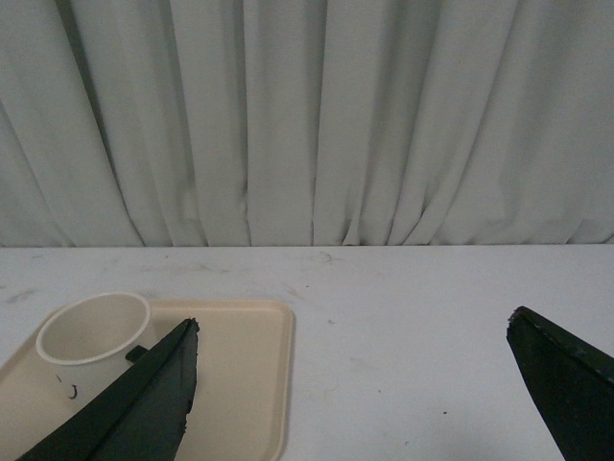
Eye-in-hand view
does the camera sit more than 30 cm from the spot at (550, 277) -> Yes.
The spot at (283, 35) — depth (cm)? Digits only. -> 44.5
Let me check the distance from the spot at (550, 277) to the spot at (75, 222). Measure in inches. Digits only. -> 28.6
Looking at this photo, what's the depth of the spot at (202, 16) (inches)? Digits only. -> 16.7
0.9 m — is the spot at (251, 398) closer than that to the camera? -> Yes.
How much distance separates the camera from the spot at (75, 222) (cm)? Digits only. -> 59.8
